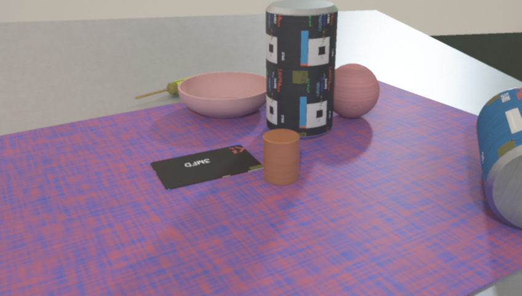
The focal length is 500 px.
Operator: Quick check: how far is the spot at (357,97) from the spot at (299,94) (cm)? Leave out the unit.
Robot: 7.3
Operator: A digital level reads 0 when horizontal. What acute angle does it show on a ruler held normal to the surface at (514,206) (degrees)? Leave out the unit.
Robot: 0
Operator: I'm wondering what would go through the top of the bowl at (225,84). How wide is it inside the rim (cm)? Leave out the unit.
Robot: 10.0
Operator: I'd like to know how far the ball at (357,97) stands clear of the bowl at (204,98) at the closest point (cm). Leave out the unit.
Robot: 5.7
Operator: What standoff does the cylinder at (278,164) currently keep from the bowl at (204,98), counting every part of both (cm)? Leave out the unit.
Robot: 10.9
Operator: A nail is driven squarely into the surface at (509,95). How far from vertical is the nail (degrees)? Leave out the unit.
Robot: 24
